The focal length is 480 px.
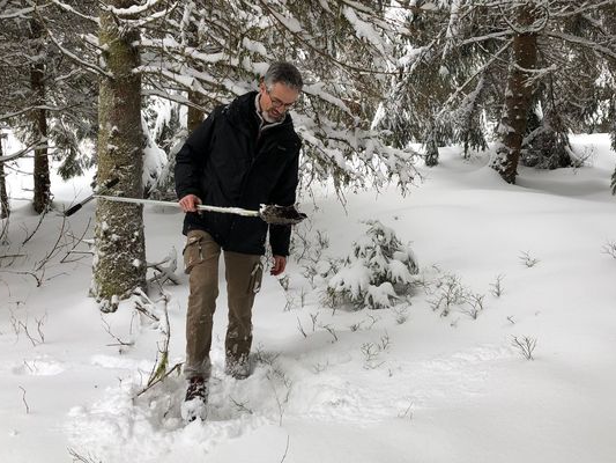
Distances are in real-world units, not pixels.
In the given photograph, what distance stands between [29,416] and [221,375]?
3.98 feet

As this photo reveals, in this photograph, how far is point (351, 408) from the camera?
296 cm

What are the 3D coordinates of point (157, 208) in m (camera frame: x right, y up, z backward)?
(-2.89, 0.43, -9.30)

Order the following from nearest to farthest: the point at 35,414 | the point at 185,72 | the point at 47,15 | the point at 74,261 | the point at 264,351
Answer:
the point at 35,414
the point at 264,351
the point at 185,72
the point at 74,261
the point at 47,15

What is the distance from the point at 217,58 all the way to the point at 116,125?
1203 mm

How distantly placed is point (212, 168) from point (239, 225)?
0.44 metres

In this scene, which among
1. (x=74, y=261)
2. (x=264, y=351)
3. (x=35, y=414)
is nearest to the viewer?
(x=35, y=414)

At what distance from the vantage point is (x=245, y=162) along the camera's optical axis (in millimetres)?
3218

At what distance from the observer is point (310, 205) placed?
889cm

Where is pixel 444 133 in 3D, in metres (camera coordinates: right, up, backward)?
(3.51, 2.51, -12.26)

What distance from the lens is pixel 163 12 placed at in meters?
3.67

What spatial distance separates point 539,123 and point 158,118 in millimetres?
9552

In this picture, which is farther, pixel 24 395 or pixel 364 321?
pixel 364 321

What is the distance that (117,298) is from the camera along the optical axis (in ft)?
15.6

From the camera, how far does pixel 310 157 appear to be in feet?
16.6

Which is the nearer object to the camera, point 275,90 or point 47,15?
point 275,90

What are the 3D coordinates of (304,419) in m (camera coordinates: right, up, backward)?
(-0.02, -1.12, -2.86)

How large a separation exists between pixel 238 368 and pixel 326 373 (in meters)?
0.64

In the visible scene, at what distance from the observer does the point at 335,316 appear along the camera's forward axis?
4.53 m

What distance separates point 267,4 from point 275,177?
1568 millimetres

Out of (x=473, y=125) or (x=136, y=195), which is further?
(x=473, y=125)

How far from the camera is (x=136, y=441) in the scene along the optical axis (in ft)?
8.63

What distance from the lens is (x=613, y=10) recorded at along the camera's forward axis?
28.1 ft
